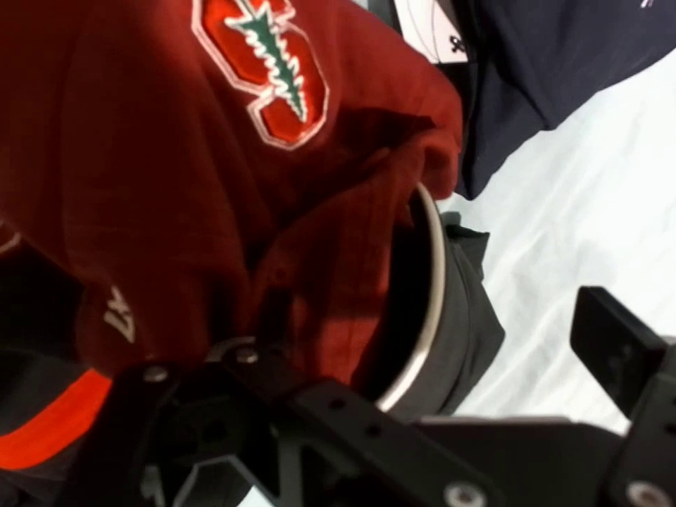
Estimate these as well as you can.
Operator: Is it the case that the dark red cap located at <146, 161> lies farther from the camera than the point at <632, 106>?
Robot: nope
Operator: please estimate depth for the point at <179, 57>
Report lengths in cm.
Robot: roughly 13 centimetres
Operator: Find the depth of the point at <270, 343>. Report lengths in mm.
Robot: roughly 125 millimetres
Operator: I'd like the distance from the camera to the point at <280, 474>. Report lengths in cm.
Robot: roughly 10 centimetres
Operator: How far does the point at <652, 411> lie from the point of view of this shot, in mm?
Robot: roughly 90 millimetres
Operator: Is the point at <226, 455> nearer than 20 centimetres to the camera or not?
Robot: yep
